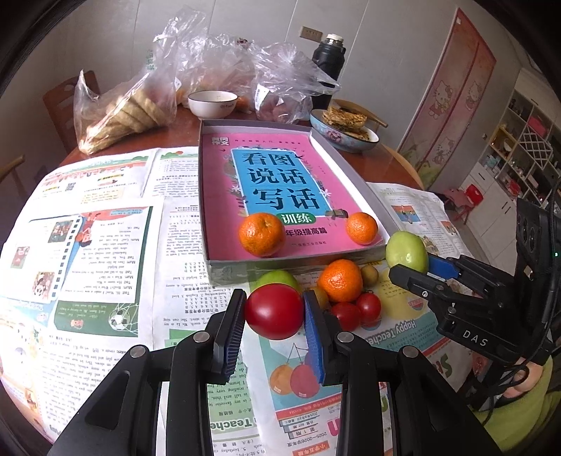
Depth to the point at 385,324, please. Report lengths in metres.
0.197 m.
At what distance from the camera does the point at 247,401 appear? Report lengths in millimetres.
130 mm.
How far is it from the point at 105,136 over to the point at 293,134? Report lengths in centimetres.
38.2 cm.
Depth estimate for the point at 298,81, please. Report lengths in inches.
15.5 in.
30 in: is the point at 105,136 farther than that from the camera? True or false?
False.
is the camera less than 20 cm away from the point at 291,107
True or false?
False.
